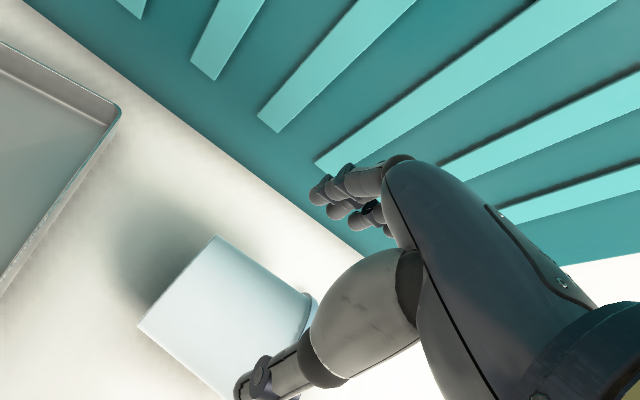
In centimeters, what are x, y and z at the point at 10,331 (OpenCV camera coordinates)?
(-22.8, 9.7, 24.9)

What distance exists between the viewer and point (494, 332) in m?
0.070

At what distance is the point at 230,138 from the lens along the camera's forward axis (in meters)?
0.391

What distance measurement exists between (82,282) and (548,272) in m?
0.330

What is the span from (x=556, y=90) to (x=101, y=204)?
1.271ft

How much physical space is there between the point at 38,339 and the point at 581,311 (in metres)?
0.336

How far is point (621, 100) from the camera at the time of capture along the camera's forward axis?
22.9cm

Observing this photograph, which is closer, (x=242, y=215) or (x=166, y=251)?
(x=166, y=251)

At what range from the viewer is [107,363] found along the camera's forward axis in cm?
27.6

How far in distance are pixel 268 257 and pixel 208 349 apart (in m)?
0.159

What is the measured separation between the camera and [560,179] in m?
0.296

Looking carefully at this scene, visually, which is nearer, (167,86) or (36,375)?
(36,375)

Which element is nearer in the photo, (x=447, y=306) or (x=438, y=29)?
(x=447, y=306)

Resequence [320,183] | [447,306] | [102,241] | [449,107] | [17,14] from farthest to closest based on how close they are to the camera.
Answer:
[17,14] → [102,241] → [449,107] → [320,183] → [447,306]

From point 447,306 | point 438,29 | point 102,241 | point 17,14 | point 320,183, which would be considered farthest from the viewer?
point 17,14

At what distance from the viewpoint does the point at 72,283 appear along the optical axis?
0.919 ft

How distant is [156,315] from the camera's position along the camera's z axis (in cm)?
24.4

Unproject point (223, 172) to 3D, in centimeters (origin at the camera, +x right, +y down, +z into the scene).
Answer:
(-11.5, -3.3, 40.2)

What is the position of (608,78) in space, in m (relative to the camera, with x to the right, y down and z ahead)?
(0.193, -0.081, 0.227)

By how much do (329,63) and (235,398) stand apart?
0.239 meters

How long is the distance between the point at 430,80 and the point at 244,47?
160 millimetres

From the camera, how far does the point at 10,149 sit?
0.930 feet

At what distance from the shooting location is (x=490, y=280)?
0.078 metres
